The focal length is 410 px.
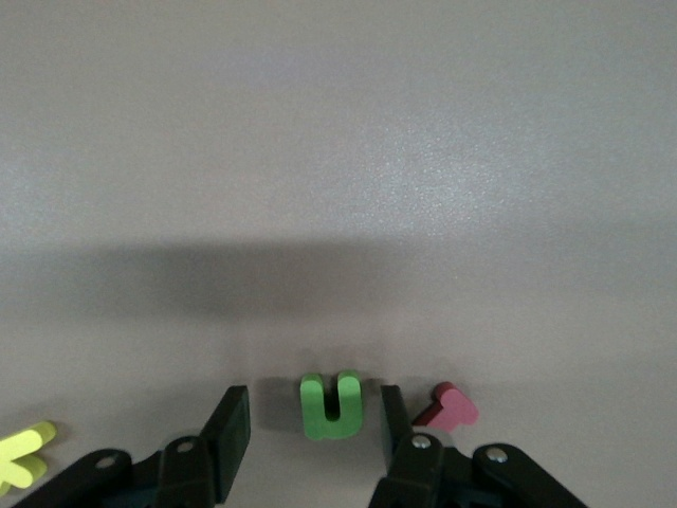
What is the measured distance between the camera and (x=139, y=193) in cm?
15.5

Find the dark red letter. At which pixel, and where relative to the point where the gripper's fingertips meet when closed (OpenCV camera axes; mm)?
[446,405], offset (51, -3, -9)

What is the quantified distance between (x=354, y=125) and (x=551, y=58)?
78 mm

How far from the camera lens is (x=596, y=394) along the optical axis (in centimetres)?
16.1

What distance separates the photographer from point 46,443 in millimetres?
162

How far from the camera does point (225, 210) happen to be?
0.15 meters

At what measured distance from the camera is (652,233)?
156 millimetres

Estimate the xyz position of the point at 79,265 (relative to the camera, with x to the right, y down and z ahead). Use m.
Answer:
(-0.101, 0.004, 0.157)

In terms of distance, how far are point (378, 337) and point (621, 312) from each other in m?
0.10

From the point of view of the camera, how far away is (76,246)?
0.513 ft

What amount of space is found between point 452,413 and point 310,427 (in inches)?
2.13

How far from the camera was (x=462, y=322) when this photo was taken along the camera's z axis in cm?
15.9

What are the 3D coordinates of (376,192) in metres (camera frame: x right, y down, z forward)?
(0.013, -0.024, 0.155)

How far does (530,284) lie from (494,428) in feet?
0.19

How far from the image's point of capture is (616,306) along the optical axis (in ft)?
0.52
